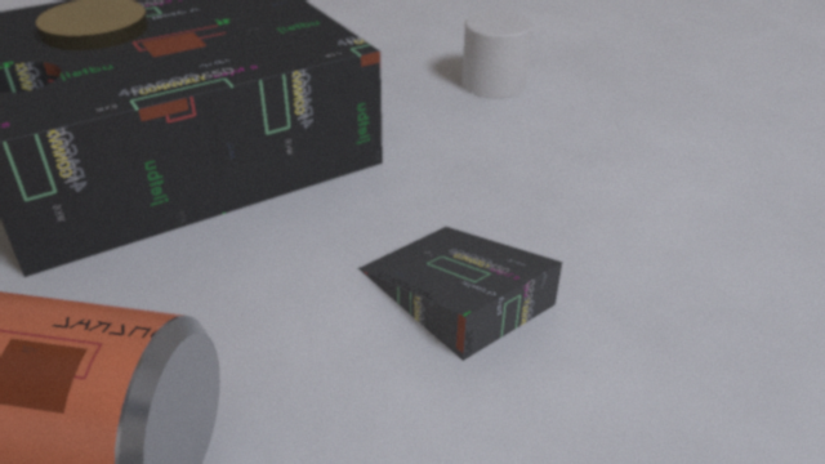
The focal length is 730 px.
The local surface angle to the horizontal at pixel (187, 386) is 90°.
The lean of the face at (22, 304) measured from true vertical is 68°.
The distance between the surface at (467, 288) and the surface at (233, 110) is 12 centimeters.
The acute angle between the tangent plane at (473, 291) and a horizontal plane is 18°.
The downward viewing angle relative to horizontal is 37°.
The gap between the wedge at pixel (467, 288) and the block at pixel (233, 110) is 6 centimeters.
